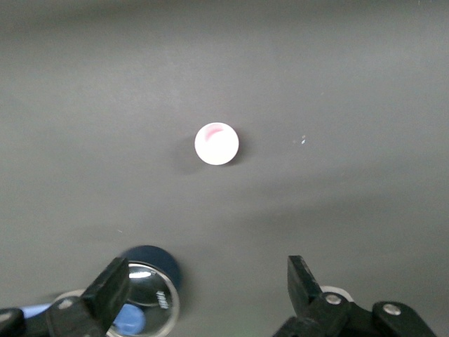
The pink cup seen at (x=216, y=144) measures 0.081m across.
